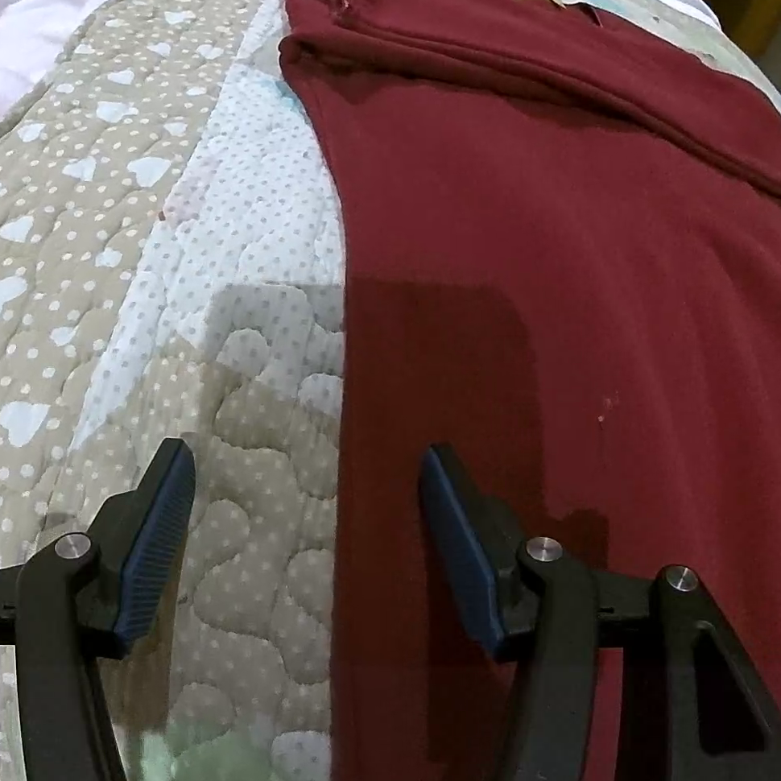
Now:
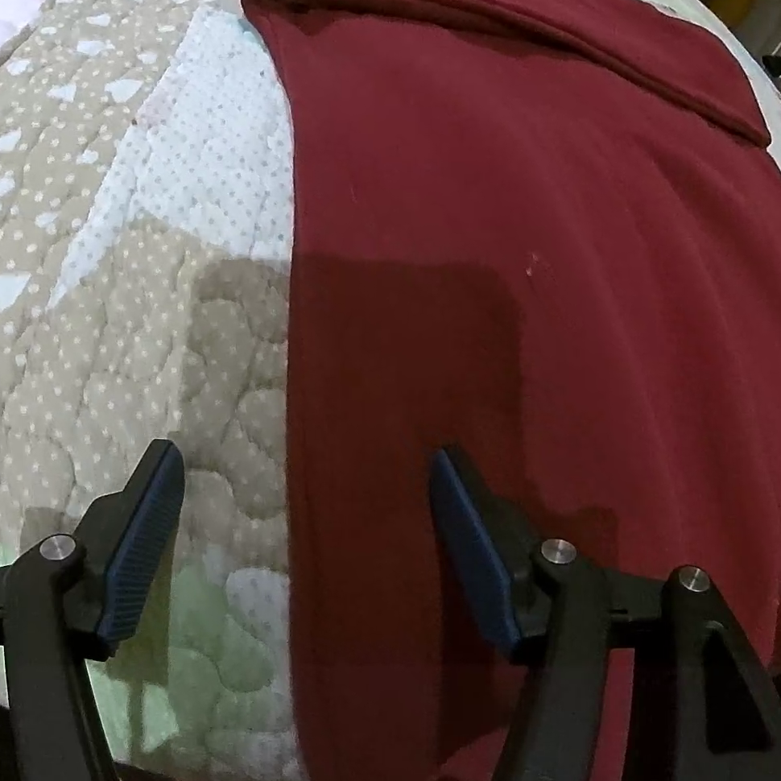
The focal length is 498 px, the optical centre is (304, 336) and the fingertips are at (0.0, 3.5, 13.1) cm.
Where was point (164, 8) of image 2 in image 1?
[193, 64]
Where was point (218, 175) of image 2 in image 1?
[260, 292]
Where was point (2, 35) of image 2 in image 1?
[14, 90]
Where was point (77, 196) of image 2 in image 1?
[99, 308]
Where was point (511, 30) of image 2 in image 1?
[566, 97]
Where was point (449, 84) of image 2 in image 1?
[510, 172]
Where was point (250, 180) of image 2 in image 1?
[296, 302]
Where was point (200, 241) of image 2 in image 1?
[240, 377]
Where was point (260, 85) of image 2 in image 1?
[303, 171]
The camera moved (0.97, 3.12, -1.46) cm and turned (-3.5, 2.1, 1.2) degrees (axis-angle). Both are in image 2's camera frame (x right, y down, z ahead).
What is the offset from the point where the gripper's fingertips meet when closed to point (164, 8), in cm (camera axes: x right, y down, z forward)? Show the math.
In image 1: (193, 64)
Lens distortion: too large to triangulate
Depth by eye ≈ 21.1 cm
Right of the camera ≈ -7.3 cm
Down from the camera ≈ -17.1 cm
Offset = (right, down, depth) − fingertips = (-7.3, -17.1, 21.1) − (0.0, 3.5, 13.1) = (-7.3, -20.6, 8.0) cm
Between the fingers? no
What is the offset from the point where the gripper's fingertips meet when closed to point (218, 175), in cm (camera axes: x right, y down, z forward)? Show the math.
In image 1: (260, 292)
Lens distortion: too large to triangulate
Depth by eye ≈ 15.7 cm
Right of the camera ≈ -2.9 cm
Down from the camera ≈ -5.4 cm
Offset = (right, down, depth) − fingertips = (-2.9, -5.4, 15.7) − (0.0, 3.5, 13.1) = (-2.9, -8.9, 2.6) cm
Between the fingers? no
